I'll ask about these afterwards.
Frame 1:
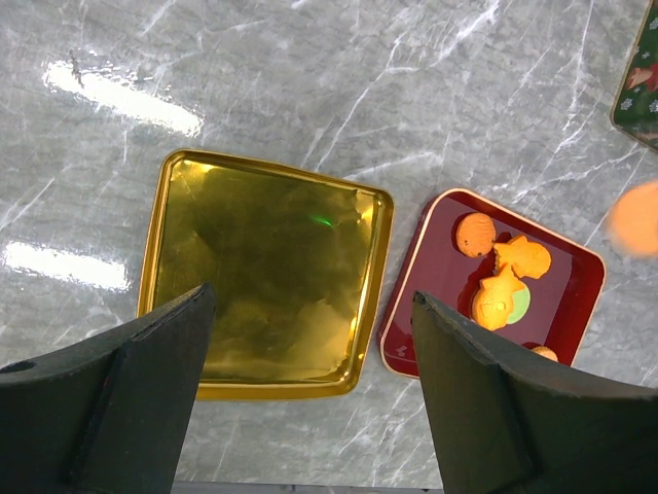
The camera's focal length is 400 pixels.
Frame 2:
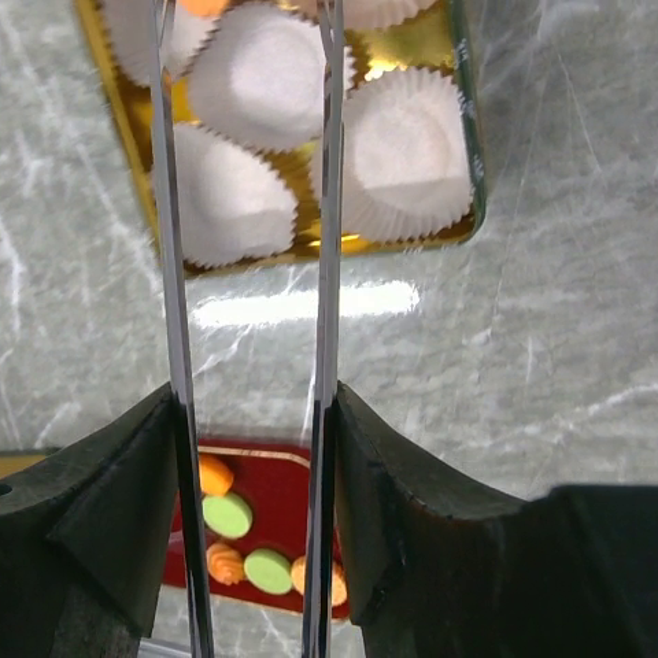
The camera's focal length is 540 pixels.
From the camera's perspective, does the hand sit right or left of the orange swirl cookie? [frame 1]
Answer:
left
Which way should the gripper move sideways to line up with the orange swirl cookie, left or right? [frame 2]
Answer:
left
